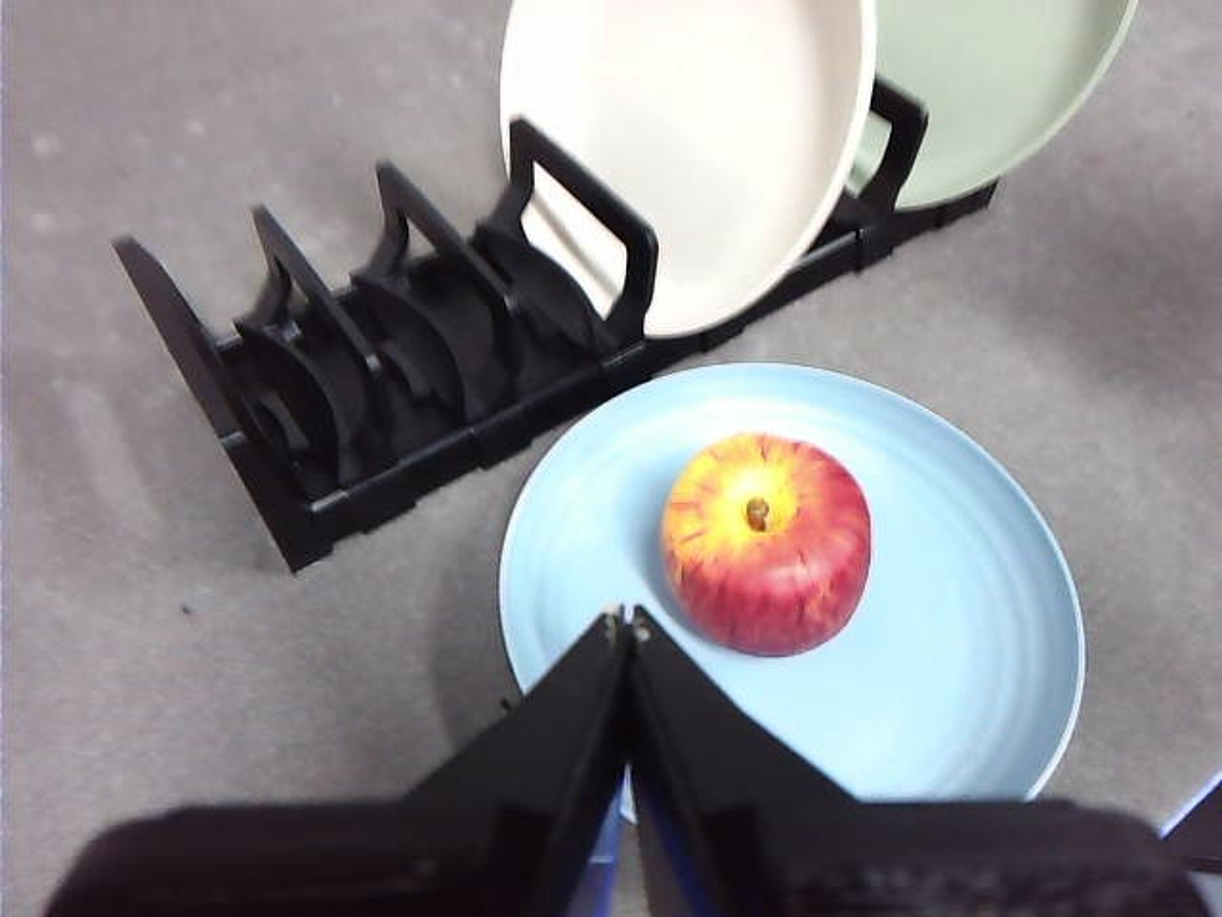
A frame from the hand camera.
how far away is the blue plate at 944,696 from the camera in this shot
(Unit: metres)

Around 0.298 metres.

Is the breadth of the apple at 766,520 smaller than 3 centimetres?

No.

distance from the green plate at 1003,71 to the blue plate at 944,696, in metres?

Just about 0.289 metres.

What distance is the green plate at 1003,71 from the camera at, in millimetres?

The depth is 404 millimetres.

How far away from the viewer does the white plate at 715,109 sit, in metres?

About 0.359 metres from the camera.

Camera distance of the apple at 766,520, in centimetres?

I'd estimate 28.1 centimetres.

